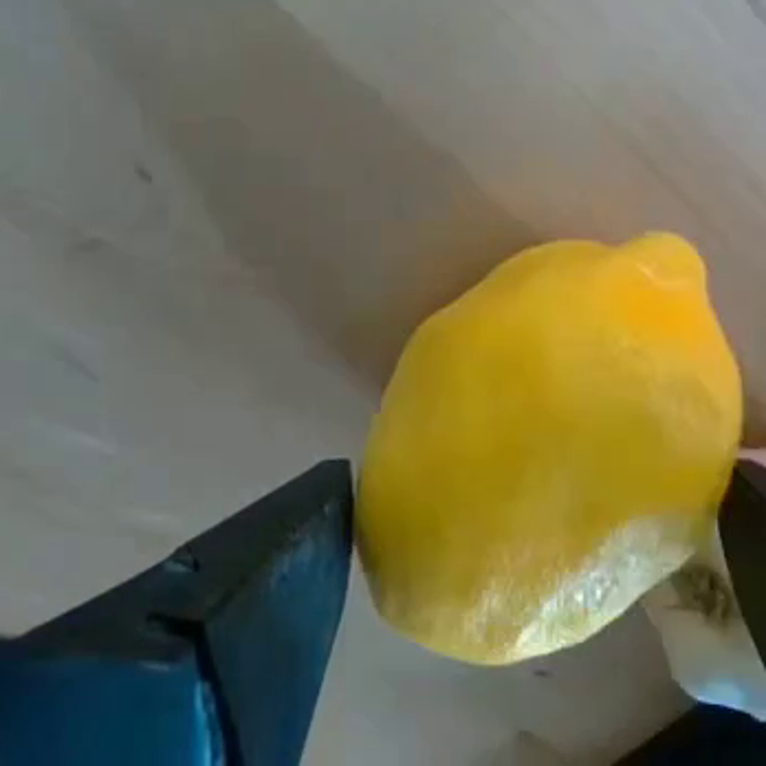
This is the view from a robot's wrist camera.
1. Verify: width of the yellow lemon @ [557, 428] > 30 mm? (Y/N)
Y
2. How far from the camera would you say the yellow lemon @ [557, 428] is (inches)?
3.5 in
